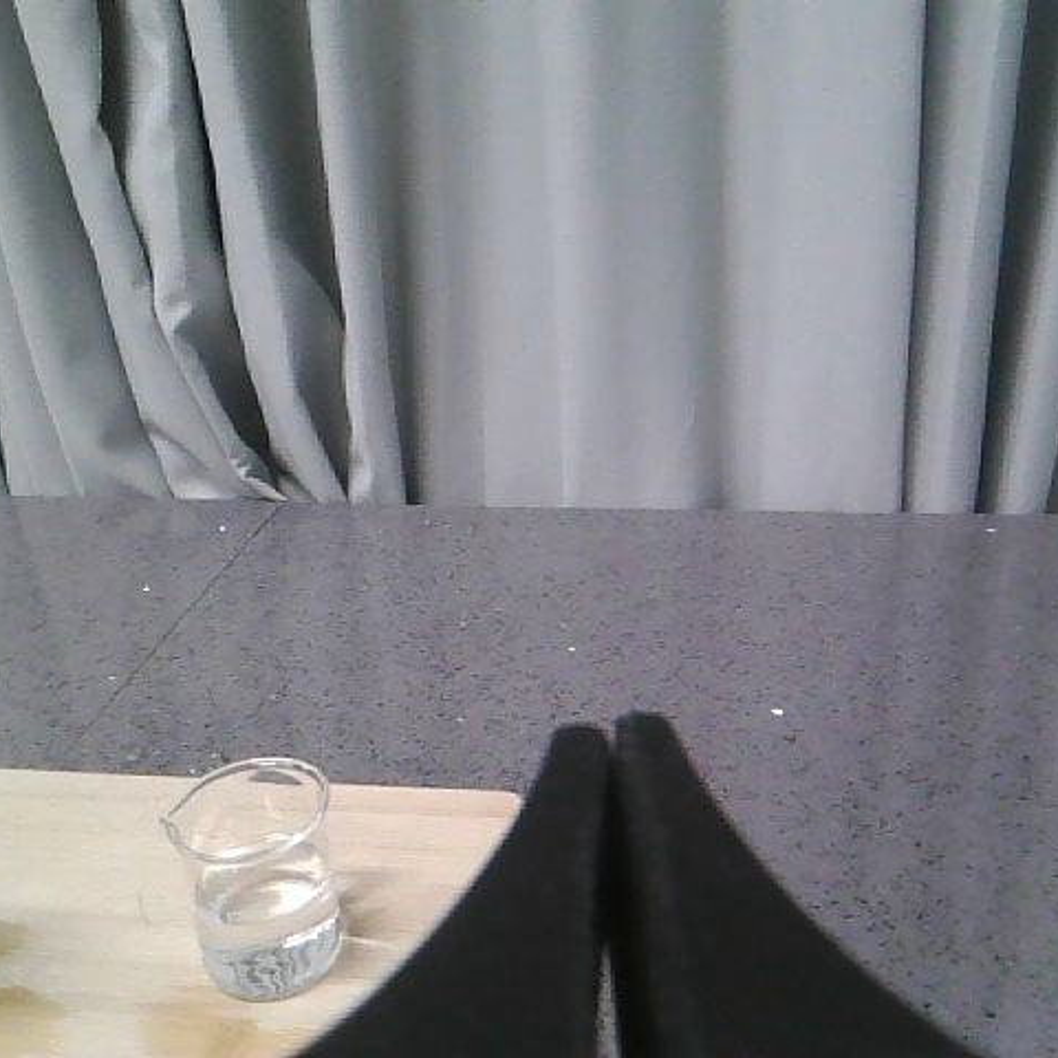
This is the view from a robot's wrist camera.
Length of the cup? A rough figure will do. 8 centimetres.
